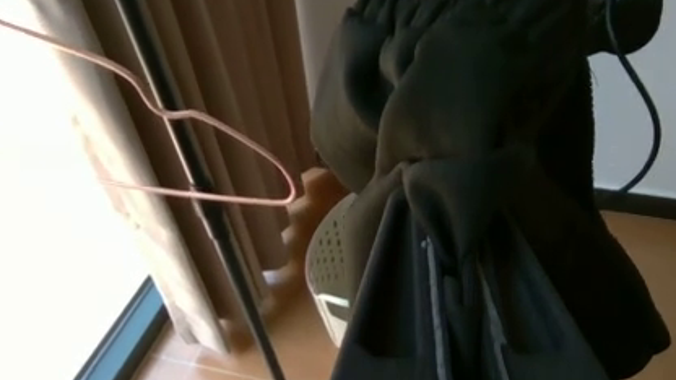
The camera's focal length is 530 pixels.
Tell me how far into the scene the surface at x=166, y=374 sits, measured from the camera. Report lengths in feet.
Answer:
4.6 ft
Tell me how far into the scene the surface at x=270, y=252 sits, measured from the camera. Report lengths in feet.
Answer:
4.9 ft
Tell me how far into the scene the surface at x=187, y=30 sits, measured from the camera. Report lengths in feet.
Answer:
3.6 ft
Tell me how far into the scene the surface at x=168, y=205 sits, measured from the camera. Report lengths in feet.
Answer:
3.5 ft
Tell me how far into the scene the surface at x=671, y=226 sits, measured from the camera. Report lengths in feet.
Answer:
5.0 ft
